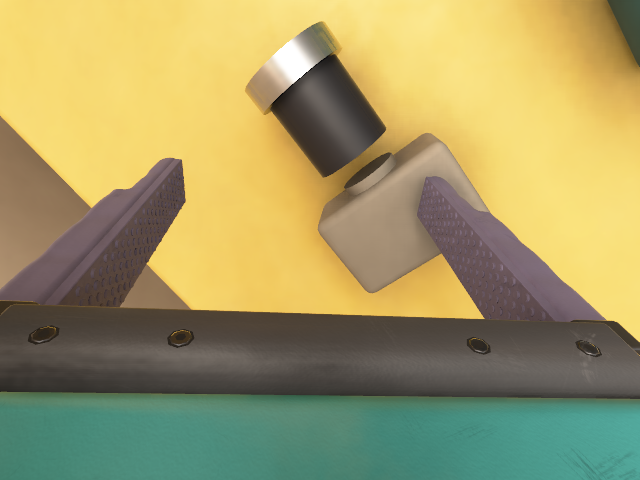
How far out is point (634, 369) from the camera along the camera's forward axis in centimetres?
7.5

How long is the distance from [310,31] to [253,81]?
0.038 meters

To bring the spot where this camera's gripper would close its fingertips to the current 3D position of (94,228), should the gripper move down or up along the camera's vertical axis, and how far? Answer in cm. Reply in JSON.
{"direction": "down", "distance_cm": 2.4}

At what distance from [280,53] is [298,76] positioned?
0.045ft

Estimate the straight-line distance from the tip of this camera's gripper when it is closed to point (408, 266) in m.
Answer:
0.081

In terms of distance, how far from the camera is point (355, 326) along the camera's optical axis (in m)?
0.078

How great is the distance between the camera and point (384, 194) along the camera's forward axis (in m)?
0.217

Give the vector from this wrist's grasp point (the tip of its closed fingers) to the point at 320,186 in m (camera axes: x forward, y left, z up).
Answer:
(0.090, -0.008, 0.014)

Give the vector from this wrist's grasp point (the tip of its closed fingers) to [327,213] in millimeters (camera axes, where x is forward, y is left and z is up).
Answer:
(33, -12, -11)

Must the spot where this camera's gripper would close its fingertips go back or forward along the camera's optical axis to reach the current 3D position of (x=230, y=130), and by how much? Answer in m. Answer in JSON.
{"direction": "forward", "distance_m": 0.081}

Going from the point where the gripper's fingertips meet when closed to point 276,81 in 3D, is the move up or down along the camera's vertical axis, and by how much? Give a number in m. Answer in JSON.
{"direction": "up", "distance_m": 0.053}

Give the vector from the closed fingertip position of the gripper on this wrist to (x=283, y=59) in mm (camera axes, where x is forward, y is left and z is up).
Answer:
(-19, 11, 62)

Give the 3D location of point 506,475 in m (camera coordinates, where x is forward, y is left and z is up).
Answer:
(0.053, -0.026, -0.033)

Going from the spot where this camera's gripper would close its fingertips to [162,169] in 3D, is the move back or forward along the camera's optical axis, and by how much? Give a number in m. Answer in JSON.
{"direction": "back", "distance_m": 0.030}

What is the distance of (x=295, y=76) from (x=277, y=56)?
13 millimetres

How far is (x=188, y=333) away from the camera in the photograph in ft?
0.235

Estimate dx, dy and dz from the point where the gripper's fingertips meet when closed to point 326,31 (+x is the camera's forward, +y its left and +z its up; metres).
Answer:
(-0.009, -0.011, 0.081)

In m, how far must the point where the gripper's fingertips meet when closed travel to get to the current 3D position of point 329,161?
0.022

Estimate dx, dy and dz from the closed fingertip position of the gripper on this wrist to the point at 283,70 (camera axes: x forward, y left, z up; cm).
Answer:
(-1.7, 1.1, 5.7)

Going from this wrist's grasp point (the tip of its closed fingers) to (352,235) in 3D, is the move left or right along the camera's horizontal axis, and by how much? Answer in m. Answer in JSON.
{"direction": "right", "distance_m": 0.027}
